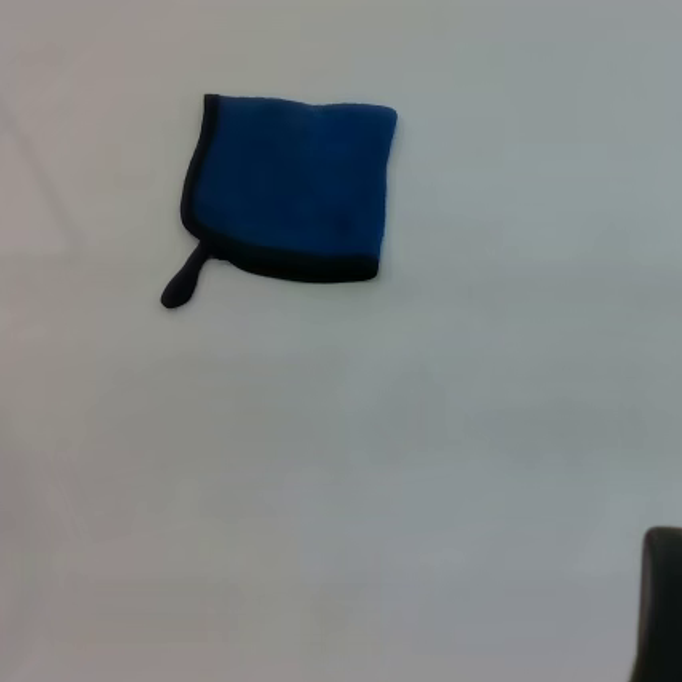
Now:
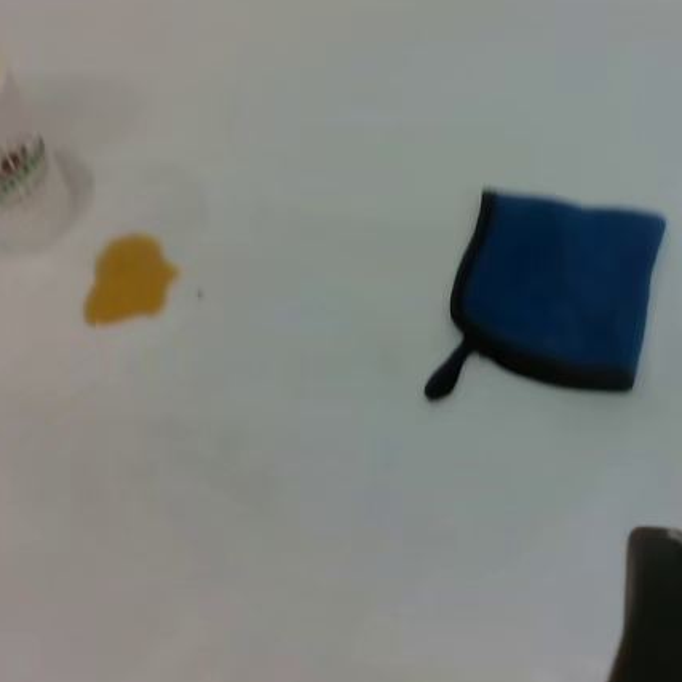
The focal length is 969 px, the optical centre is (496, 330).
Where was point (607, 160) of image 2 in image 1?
[334, 61]
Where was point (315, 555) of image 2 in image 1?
[53, 478]
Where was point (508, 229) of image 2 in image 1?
[236, 131]
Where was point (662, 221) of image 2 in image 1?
[393, 115]
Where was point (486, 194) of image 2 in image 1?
[208, 97]
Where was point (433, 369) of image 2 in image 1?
[169, 278]
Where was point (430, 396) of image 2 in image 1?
[167, 306]
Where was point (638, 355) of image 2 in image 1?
[380, 243]
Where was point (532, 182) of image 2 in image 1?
[258, 87]
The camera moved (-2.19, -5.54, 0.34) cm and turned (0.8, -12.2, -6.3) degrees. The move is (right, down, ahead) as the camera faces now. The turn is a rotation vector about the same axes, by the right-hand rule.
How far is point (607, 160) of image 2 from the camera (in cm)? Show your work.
In image 1: (334, 61)
Lens distortion: small
With the camera's turn undone = (334, 61) rotated by (-0.8, 12.2, 6.3) degrees = (571, 73)
Parallax in y = 73 - 160 = -87 px
Pixels from centre = 73 - 330 = -257 px
Depth = (focal length × move down - pixels from centre × move ahead) / parallax = (969 × (-5.54) - (-257) × 0.34) / (-87) = (-5368.26 - (-87.38)) / (-87) = -5280.88 / (-87) = 60.7 cm
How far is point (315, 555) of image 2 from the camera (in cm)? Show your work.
In image 1: (53, 478)
Lens distortion: small
With the camera's turn undone = (53, 478) rotated by (-0.8, 12.2, 6.3) degrees = (270, 446)
Parallax in y = 446 - 555 = -109 px
Pixels from centre = 446 - 330 = 116 px
Depth = (focal length × move down - pixels from centre × move ahead) / parallax = (969 × (-5.54) - 116 × 0.34) / (-109) = (-5368.26 - 39.44) / (-109) = -5407.7 / (-109) = 49.6 cm
